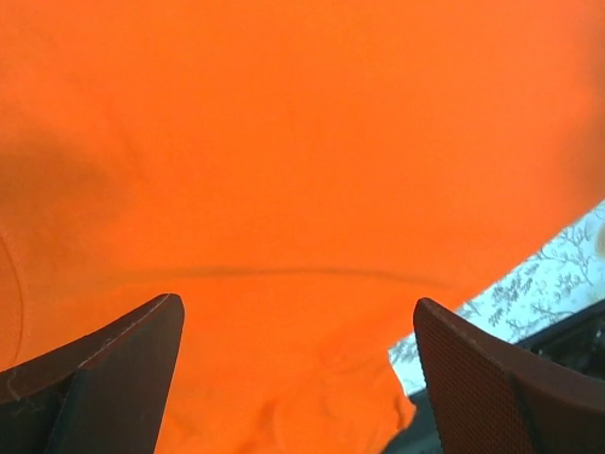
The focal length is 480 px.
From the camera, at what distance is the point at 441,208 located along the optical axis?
0.339 m

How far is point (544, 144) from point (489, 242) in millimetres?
92

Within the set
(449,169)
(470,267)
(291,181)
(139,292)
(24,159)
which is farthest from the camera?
(470,267)

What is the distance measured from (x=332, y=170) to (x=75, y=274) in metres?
0.154

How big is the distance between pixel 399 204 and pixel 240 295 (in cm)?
12.3

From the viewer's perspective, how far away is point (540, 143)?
0.380 metres

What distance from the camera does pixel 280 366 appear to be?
0.978ft

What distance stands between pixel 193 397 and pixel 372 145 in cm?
18.8

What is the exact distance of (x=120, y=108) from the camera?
0.747 ft

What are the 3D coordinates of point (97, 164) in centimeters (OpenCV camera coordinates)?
(-9.8, -3.0, 22.7)

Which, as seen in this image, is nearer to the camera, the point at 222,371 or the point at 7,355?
the point at 7,355

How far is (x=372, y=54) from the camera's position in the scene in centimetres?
29.0

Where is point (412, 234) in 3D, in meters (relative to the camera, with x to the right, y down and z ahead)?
(0.076, 0.006, 0.329)

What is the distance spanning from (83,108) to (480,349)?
0.202 metres

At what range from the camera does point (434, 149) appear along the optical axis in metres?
0.326

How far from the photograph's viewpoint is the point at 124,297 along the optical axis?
24.5 cm

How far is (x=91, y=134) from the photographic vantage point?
22.4cm

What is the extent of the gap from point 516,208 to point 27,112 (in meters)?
0.342

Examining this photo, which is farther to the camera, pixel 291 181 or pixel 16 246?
pixel 291 181

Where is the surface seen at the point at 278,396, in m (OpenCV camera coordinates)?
(-0.016, 0.110, 0.301)

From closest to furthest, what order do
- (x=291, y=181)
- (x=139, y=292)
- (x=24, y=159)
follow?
(x=24, y=159)
(x=139, y=292)
(x=291, y=181)

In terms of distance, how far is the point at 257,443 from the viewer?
29.9 cm

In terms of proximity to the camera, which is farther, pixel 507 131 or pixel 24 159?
pixel 507 131
